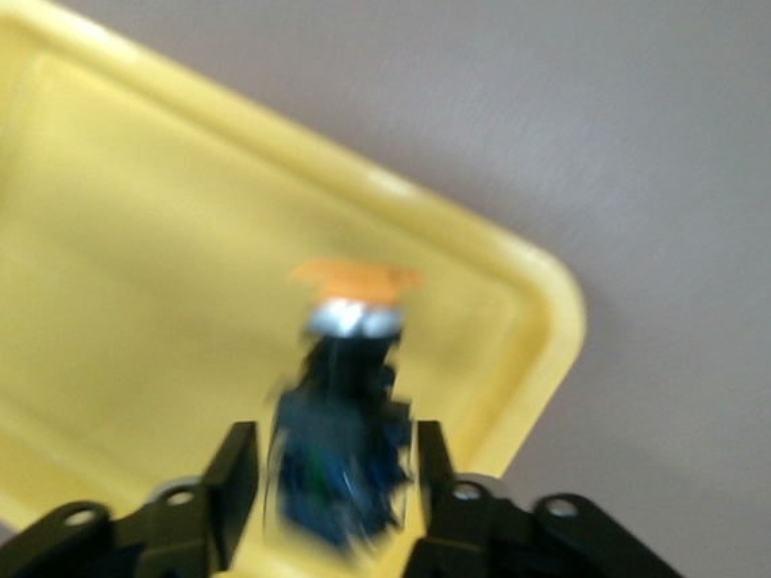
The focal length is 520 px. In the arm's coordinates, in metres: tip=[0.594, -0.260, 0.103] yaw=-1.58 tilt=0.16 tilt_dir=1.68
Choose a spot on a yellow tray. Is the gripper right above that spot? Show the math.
Yellow tray: at (128, 209)
Spot straight below the gripper: (336, 446)
Gap right in the image ≈ -0.135 m
Gap up in the image ≈ 0.070 m
Image right, in the arm's axes = (cos(yaw), sin(yaw)) = (cos(-1.58), sin(-1.58)) = (-0.009, -1.000)
Image up, in the arm's axes = (-sin(yaw), cos(yaw)) = (1.000, -0.009)
Move = gap right × image right + gap up × image up = -0.135 × (-0.009, -1.000) + 0.070 × (1.000, -0.009) = (0.071, 0.134) m
New position = tip + move = (0.594, -0.260) + (0.071, 0.134) = (0.665, -0.126) m
Length of the move = √(0.071² + 0.134²) = 0.152 m
Lined up (within 0.02 m)? 0.152 ≥ 0.02, so no
